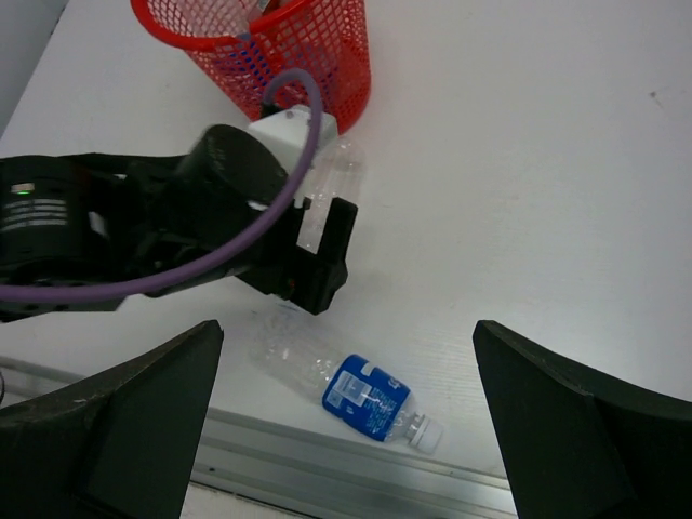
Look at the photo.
Input: what is distance of the surface at [654, 181] to the camera
Give it in cm.
Output: Somewhere near 45.8 centimetres.
Input: How much is the distance from the surface at [237, 134] to the blue-labelled bottle at pixel [367, 397] in cm?
Output: I'd say 26.2 centimetres.
Input: From the surface at [650, 85], how far is the surface at [654, 181] in cm?
Output: Close to 12.6 centimetres.
Input: is the surface at [215, 305] closer than 120 centimetres to the camera
Output: Yes.
Input: how far away is the blue-labelled bottle at pixel [367, 397] from the camera in this shot
Give it in cm.
Output: Somewhere near 39.3 centimetres.
Input: How far is the surface at [509, 325] from where the picture was taken in cm?
Output: The surface at [509, 325] sits about 44.4 centimetres away.
Input: Please report the distance between the lens and the surface at [141, 370]. Give it in cm.
Output: 9.8 centimetres or so.
